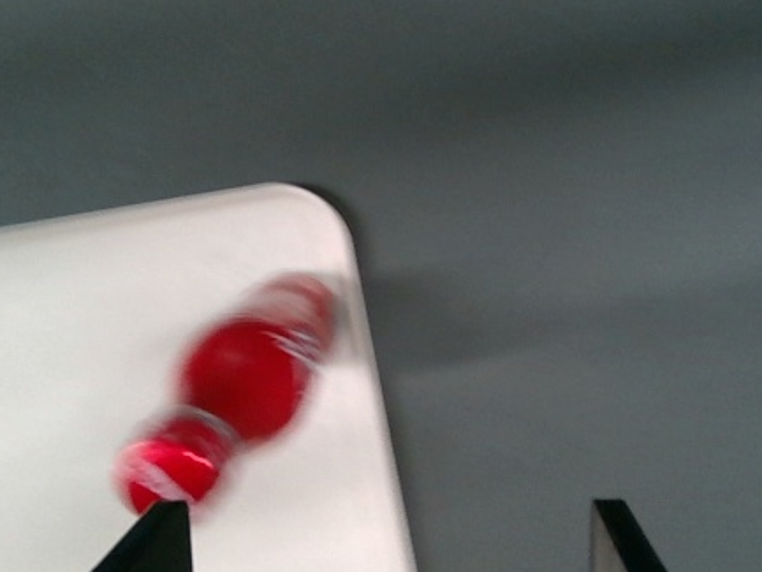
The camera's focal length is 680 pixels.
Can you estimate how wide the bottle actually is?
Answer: Probably around 1.7 inches.
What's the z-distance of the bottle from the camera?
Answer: Roughly 9.9 inches.
